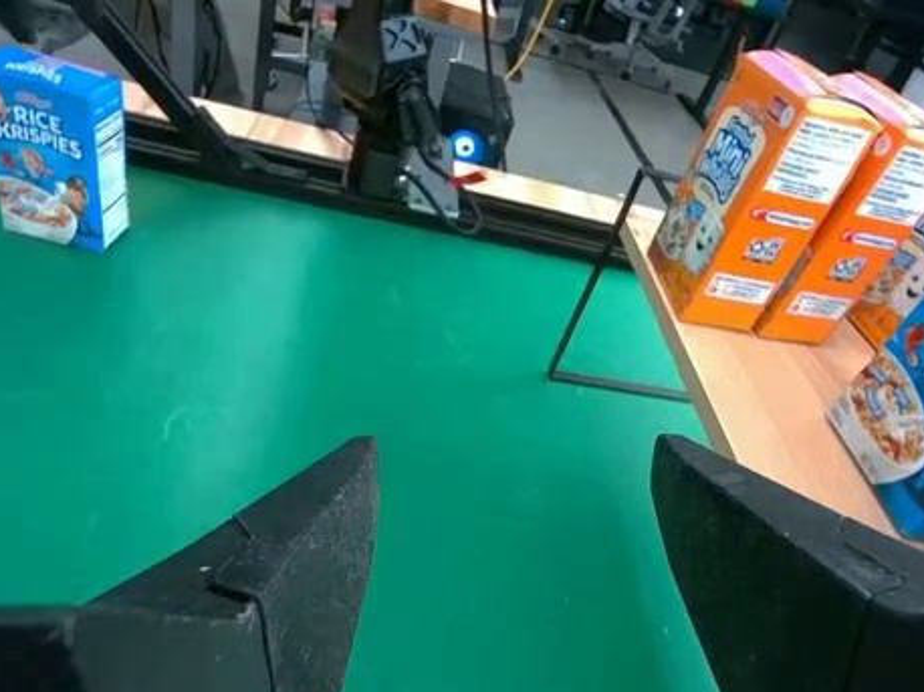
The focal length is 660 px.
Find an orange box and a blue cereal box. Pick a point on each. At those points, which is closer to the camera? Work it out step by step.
Orange box: pixel (910, 164), depth ≈ 29.5 cm
Blue cereal box: pixel (51, 101), depth ≈ 42.3 cm
Compare the depths: 29.5 < 42.3
Closer: orange box
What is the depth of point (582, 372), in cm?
54.2
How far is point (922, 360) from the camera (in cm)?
26.9
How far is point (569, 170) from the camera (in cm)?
303.7
